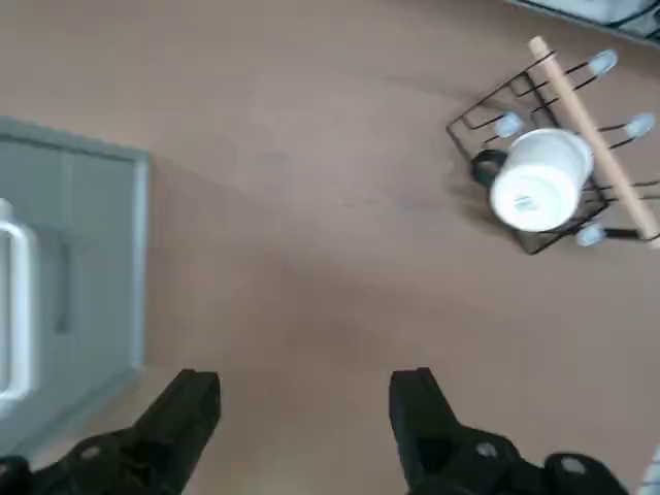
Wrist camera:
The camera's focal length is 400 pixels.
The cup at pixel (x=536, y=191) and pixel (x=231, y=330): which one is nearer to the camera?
The cup at pixel (x=536, y=191).
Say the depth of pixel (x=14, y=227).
349 millimetres.
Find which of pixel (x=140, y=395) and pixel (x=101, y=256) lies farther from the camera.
Pixel (x=140, y=395).
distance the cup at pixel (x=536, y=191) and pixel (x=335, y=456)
498 millimetres.
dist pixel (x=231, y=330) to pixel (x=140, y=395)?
190 millimetres.
